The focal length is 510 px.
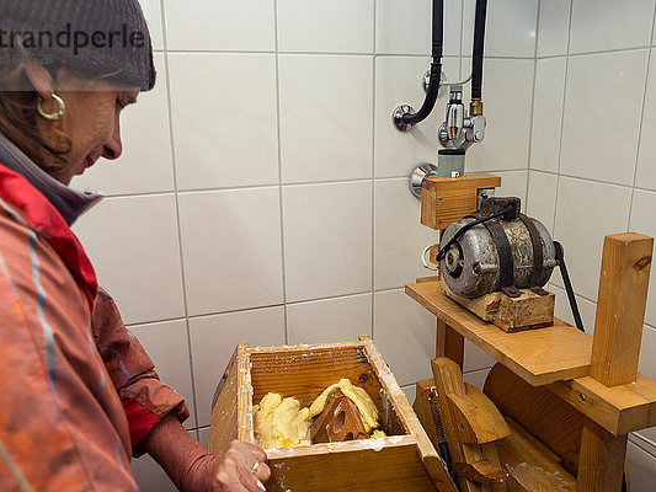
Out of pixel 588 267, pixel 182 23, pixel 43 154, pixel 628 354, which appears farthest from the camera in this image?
pixel 588 267

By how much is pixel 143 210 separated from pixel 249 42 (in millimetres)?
454

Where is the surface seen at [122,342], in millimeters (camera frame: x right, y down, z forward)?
(-323, 152, 806)

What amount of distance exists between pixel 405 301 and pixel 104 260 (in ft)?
2.60

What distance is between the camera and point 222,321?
51.0 inches

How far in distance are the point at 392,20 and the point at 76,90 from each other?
0.96m

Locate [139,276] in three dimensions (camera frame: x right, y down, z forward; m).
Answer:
(-0.44, 0.07, 1.21)

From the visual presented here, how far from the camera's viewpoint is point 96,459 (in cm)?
38

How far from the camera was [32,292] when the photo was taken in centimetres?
36

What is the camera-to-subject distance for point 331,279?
1.37 m

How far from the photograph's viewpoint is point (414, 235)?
1414 millimetres

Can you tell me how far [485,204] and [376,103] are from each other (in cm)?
46

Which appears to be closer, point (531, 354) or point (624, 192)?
point (531, 354)

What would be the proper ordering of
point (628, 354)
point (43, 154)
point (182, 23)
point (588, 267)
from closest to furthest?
point (43, 154) < point (628, 354) < point (182, 23) < point (588, 267)

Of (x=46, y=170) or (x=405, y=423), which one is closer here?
(x=46, y=170)

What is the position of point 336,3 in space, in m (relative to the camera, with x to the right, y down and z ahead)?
(0.02, -0.58, 1.21)

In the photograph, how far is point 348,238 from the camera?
1.35m

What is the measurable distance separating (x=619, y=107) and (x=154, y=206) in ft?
3.66

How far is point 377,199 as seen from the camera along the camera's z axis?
1352mm

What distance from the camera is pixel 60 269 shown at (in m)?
0.41

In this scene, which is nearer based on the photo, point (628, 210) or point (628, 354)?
point (628, 354)

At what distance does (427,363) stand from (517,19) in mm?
997

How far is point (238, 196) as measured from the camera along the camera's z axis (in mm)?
1236
